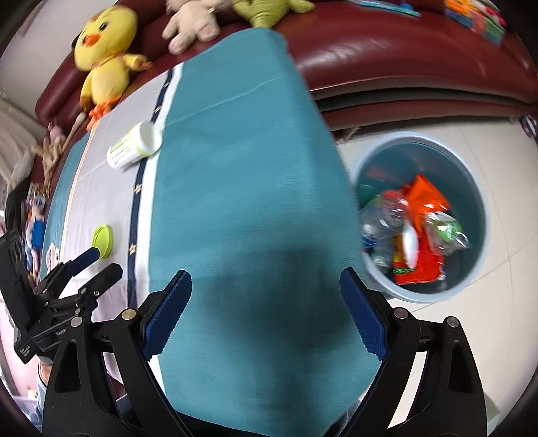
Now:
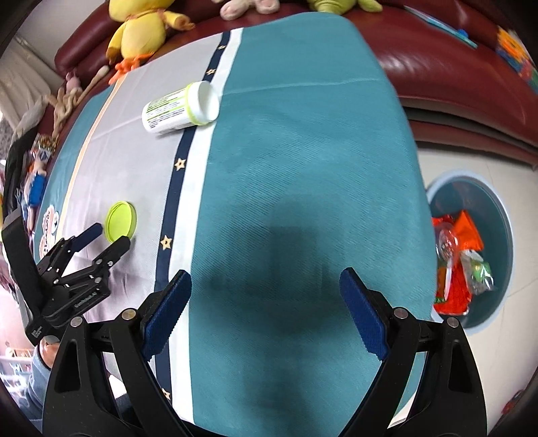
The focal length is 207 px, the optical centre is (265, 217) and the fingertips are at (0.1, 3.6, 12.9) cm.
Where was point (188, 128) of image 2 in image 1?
[142, 159]
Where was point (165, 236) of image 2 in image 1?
[131, 245]
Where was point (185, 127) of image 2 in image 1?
[140, 159]
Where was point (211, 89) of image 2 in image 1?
[153, 126]
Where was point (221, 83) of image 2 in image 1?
[163, 118]
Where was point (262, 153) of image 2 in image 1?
[188, 166]
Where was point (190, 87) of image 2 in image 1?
[134, 128]
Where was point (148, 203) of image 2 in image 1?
[119, 224]
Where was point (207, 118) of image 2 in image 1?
[153, 149]
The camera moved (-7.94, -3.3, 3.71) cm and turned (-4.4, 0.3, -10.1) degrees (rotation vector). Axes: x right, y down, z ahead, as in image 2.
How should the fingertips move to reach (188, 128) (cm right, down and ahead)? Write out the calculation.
Match in image 1: (142, 159)
Lens distortion: too large to triangulate
Depth by eye ≈ 23.3 cm
Right of the camera ≈ -9.8 cm
Down from the camera ≈ -11.3 cm
From the fingertips = (right, down, depth) - fingertips = (-9.8, -11.3, 23.3) - (0.1, 3.6, 12.9) = (-9.9, -14.9, 10.4) cm
Would closing now pinch that exact spot? no
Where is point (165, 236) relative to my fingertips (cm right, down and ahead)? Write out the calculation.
Match in image 1: (131, 245)
Lens distortion: too large to triangulate
Depth by eye ≈ 19.8 cm
Right of the camera ≈ -10.4 cm
Down from the camera ≈ 2.0 cm
From the fingertips = (right, down, depth) - fingertips = (-10.4, 2.0, 19.8) - (0.1, 3.6, 12.9) = (-10.5, -1.6, 6.9) cm
Would closing now pinch that exact spot? no
